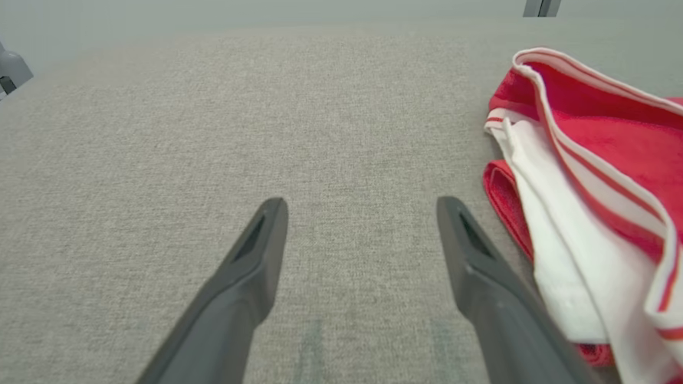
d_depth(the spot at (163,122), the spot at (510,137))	0.070 meters.
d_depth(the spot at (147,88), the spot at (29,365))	0.149 meters.
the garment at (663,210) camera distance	0.133 meters.
